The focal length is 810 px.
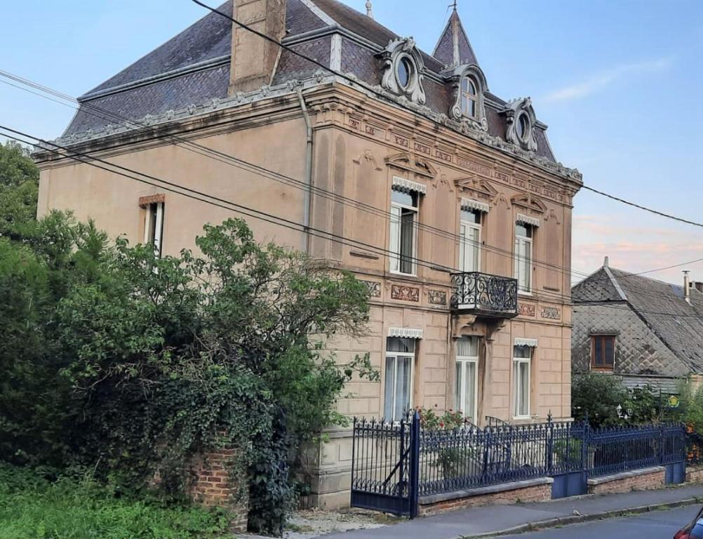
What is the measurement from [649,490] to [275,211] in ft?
43.1

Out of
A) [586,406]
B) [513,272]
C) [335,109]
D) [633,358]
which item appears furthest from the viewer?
[633,358]

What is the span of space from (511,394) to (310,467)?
823 centimetres

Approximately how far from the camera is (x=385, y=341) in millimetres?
18578

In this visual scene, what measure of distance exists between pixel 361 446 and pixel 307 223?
4.89 metres

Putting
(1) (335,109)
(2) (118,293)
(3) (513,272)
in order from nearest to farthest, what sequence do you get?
(2) (118,293), (1) (335,109), (3) (513,272)

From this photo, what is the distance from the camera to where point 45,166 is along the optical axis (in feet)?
78.4

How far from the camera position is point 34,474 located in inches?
522

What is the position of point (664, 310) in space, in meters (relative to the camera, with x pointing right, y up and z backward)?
(14.76, -1.94, -38.25)

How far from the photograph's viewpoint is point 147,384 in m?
13.1

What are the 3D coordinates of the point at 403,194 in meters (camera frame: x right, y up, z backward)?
(1.28, 1.83, -19.83)

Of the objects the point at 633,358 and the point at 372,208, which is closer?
the point at 372,208

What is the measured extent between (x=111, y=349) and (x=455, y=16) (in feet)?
63.9

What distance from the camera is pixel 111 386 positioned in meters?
13.6

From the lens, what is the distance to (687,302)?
141ft

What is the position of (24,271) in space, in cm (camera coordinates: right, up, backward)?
(-526, -3, -1301)

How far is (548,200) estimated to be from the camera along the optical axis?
81.6ft

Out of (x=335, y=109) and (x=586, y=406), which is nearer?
(x=335, y=109)

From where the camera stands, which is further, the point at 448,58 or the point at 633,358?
the point at 633,358

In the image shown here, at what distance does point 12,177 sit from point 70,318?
70.0 feet

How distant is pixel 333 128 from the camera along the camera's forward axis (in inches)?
693

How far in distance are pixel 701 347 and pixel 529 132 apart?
17814 millimetres

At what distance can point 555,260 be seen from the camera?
25188 mm
